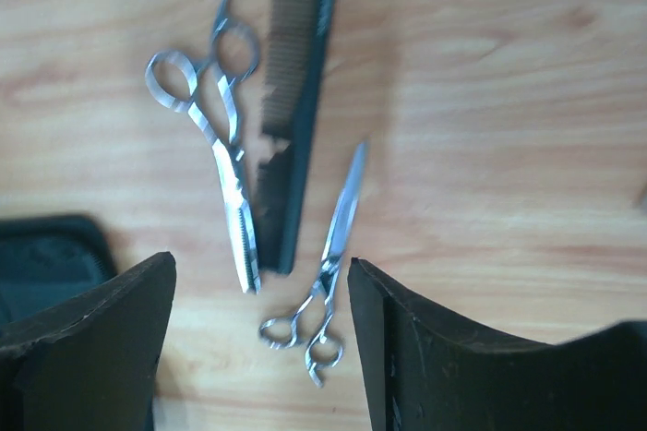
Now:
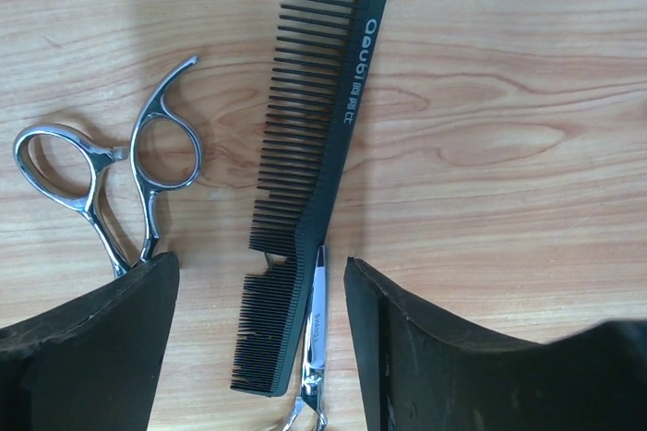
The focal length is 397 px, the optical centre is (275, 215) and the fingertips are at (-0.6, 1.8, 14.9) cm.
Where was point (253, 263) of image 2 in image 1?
[263, 152]
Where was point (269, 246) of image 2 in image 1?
[275, 133]
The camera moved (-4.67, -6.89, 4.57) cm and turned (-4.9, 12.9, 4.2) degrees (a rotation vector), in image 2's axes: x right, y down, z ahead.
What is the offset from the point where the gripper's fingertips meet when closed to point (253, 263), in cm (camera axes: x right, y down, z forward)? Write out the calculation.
Same point in image 1: (263, 152)
Lens distortion: small
Corrected for the turn = (263, 152) rotated by (4.9, -12.9, -4.2) degrees = (164, 118)
Parallax in y = 118 - 263 = -145 px
Pixels from centre = 118 - 215 = -97 px
Depth = (focal length * move down - pixels from centre * move ahead) / parallax = (397 * (-6.89) - (-97) * 4.57) / (-145) = (-2735.33 - (-443.29)) / (-145) = -2292.04 / (-145) = 15.8 cm
Right of the camera = (x - centre x) * depth / focal length = (253 - 275) * 15.8 / 397 = -0.9 cm
Down from the camera = (y - centre y) * depth / focal length = (263 - 215) * 15.8 / 397 = 1.9 cm
Offset = (right, down, depth) - fingertips = (-0.9, 1.9, 15.8) - (-0.6, 1.8, 14.9) = (-0.3, 0.1, 0.9) cm
If I closed now, would that point be between the fingertips? maybe
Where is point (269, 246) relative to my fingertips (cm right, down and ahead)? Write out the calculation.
Same point in image 1: (275, 133)
Lens distortion: small
Corrected for the turn = (275, 133) rotated by (4.9, -12.9, -4.2) degrees = (175, 98)
Parallax in y = 98 - 246 = -148 px
Pixels from centre = 98 - 215 = -117 px
Depth = (focal length * move down - pixels from centre * move ahead) / parallax = (397 * (-6.89) - (-117) * 4.57) / (-148) = (-2735.33 - (-534.69)) / (-148) = -2200.64 / (-148) = 14.9 cm
Right of the camera = (x - centre x) * depth / focal length = (269 - 275) * 14.9 / 397 = -0.2 cm
Down from the camera = (y - centre y) * depth / focal length = (246 - 215) * 14.9 / 397 = 1.2 cm
Offset = (right, down, depth) - fingertips = (-0.2, 1.2, 14.9) - (-0.6, 1.8, 14.9) = (0.4, -0.6, 0.0) cm
If I closed now, would that point be between the fingertips? yes
